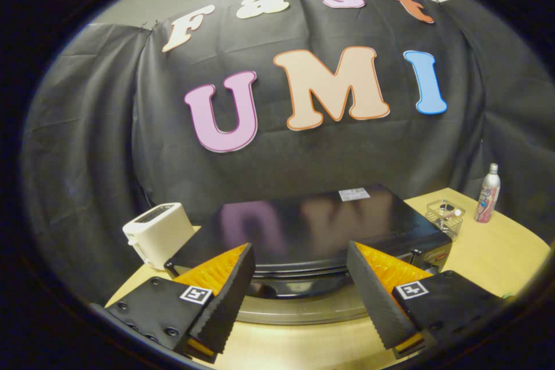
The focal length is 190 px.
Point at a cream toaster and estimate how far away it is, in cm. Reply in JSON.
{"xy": [155, 233], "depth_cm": 33.8}
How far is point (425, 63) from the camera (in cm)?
52.5
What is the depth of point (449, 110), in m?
0.575
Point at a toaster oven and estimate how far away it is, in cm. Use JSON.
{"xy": [303, 228], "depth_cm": 23.4}
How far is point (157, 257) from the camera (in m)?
0.327
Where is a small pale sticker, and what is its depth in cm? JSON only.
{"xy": [353, 194], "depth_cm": 32.9}
